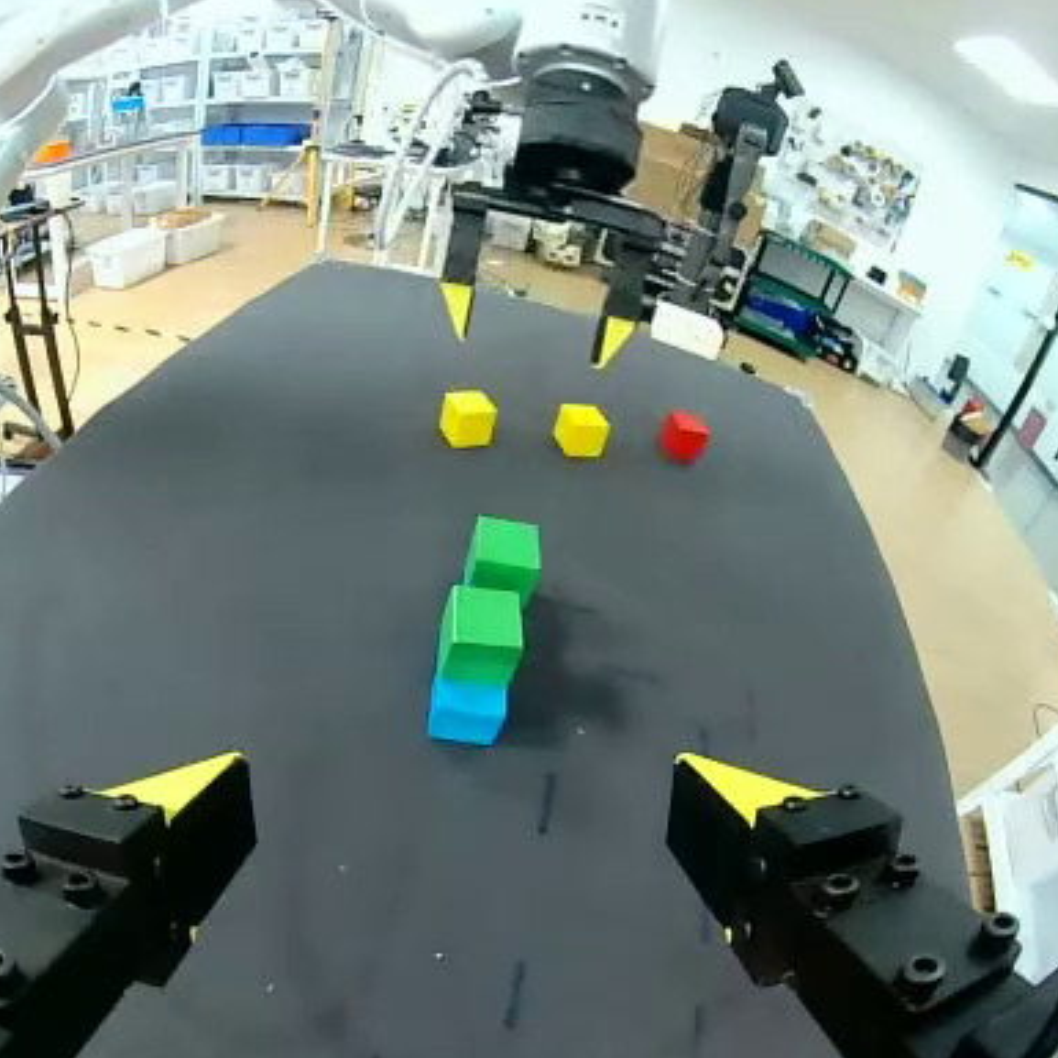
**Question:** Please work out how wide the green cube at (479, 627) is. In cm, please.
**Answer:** 3.3 centimetres

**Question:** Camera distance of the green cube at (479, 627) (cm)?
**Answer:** 23.5 centimetres

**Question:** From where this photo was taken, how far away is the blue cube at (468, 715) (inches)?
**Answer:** 9.6 inches

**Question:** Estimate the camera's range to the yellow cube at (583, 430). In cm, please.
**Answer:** 43.3 centimetres

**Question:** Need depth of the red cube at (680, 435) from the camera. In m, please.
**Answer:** 0.468 metres

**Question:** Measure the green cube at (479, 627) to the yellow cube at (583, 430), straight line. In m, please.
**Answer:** 0.248 metres

